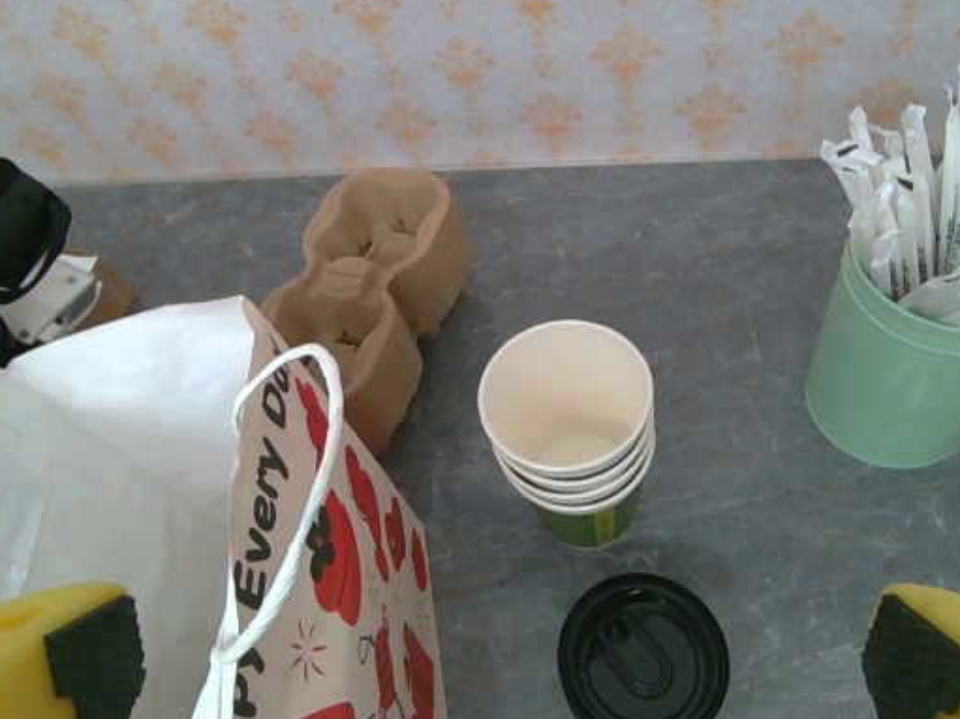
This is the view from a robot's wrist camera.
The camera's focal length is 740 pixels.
camera depth of the black lid at pixel (x=643, y=663) (m): 0.404
the mint cup at pixel (x=906, y=393) lateral displacement from the fingertips (m; use signs: + is left): -0.229
EE-frame vertical error the black lid at pixel (x=643, y=663) (m; count down as positive): 0.264
the brown pulp carrier at pixel (x=371, y=263) side relative to gripper (left/right): left
the brown pulp carrier at pixel (x=371, y=263) ahead of fingertips along the tool axis (m): 0.422
the mint cup at pixel (x=906, y=393) approach-axis distance ahead of gripper (m): 0.290
